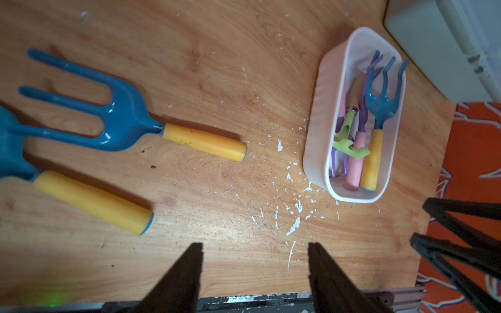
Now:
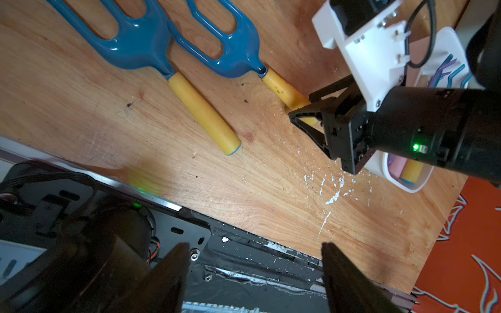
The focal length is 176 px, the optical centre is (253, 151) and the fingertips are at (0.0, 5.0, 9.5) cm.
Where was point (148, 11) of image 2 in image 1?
out of view
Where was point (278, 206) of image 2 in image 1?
[229, 258]
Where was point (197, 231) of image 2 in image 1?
out of view
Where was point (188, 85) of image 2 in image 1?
[62, 179]
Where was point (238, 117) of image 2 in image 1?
[148, 186]
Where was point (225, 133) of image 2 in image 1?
[124, 214]
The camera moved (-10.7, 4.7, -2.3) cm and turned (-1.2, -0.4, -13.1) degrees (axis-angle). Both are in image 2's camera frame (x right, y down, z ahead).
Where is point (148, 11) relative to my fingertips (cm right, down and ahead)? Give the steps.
Match in image 1: out of view, so can't triangulate
Depth by eye ≈ 16.7 cm
Right of the camera ≈ -10.0 cm
Down from the camera ≈ -12.5 cm
Offset = (right, down, depth) − fingertips = (-10.0, -12.5, 16.7) − (0.0, 5.0, 9.5) = (-10.0, -17.5, 7.2) cm
Between the fingers? no
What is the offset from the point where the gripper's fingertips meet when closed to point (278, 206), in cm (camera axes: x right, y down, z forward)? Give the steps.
Match in image 1: (229, 258)
Lens distortion: small
With the camera's turn undone = (229, 258) rotated by (1.2, 0.4, 13.1) degrees = (208, 245)
Shift in x = 208 − 278 = -70 px
Pixels from centre = 208 − 253 = -45 px
Depth = (focal length × move right − pixels from centre × move ahead) / shift = (176 × (-10.7) − (-45) × (-2.3)) / (-70) = (-1883.2 − 103.5) / (-70) = -1986.7 / (-70) = 28.4 cm
Right of the camera ≈ 4.1 cm
Down from the camera ≈ 8.3 cm
Offset = (right, down, depth) − fingertips = (4.1, 8.3, 28.4) − (0.0, 5.0, 9.5) = (4.1, 3.3, 18.9) cm
Between the fingers? no
